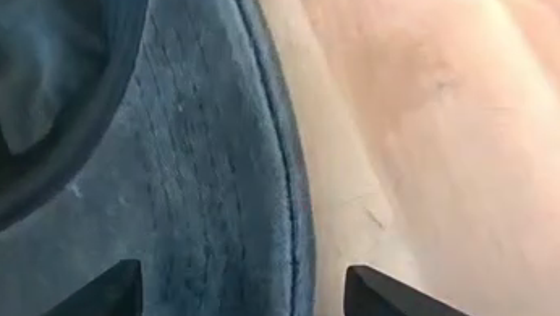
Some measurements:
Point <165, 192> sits 0.12 meters from the camera.
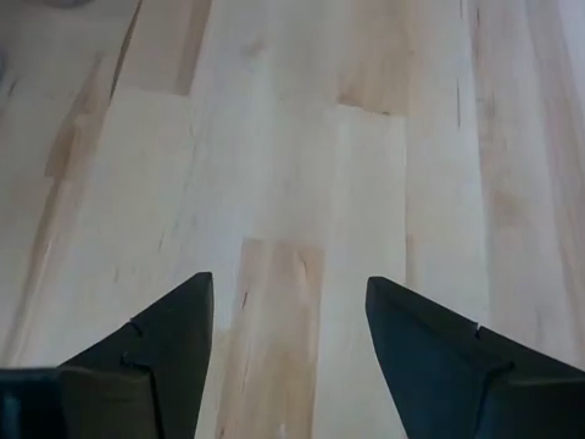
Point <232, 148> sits 0.22 meters from the camera.
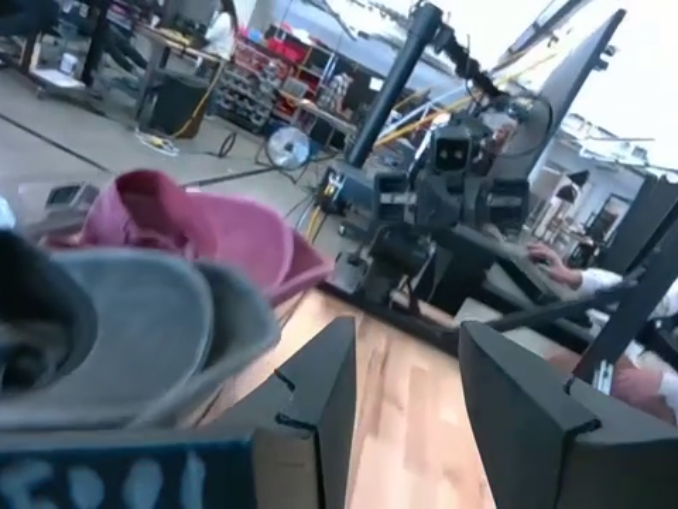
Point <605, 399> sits 0.06 meters from the camera.
